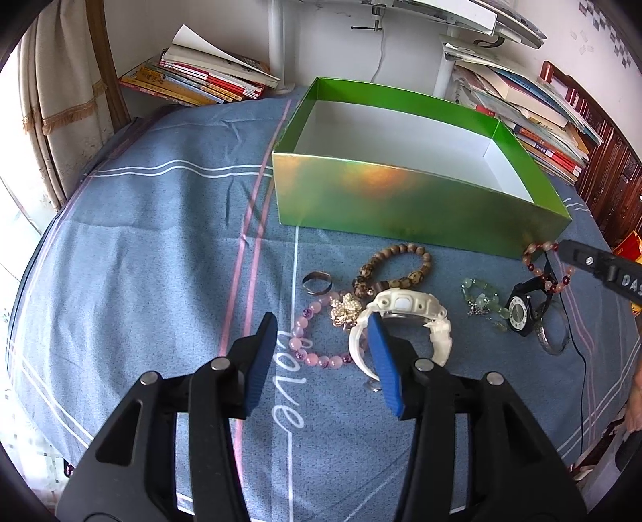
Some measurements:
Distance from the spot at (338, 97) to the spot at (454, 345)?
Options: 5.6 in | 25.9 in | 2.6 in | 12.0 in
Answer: 12.0 in
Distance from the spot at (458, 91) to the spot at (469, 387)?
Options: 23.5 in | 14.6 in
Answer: 23.5 in
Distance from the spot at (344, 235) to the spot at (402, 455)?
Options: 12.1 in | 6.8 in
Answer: 6.8 in
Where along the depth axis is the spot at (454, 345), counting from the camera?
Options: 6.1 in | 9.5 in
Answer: 6.1 in
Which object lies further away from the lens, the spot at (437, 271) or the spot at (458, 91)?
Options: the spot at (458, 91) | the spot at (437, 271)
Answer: the spot at (458, 91)
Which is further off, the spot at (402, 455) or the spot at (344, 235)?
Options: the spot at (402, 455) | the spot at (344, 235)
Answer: the spot at (344, 235)
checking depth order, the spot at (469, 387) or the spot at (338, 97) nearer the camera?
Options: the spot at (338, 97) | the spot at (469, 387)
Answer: the spot at (469, 387)
